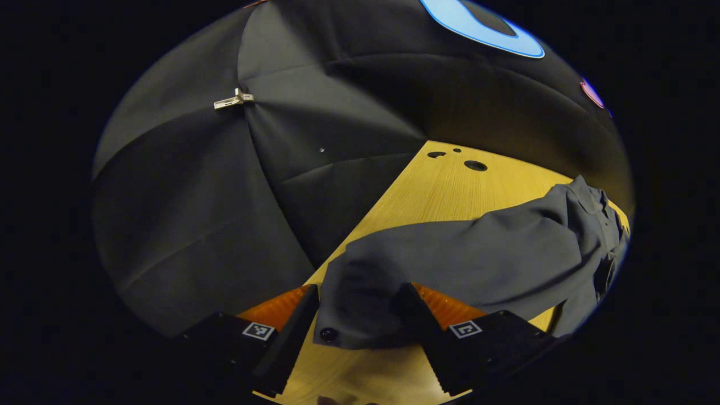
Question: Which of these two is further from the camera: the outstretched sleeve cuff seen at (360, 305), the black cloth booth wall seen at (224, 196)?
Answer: black cloth booth wall

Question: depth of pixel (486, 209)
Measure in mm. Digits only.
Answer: 238

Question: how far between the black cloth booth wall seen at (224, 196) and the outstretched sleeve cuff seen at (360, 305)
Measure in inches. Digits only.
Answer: 17.2

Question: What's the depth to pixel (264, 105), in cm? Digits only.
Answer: 36.4

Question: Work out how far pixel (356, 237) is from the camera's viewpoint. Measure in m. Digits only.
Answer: 0.231

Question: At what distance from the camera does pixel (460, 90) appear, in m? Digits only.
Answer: 0.291

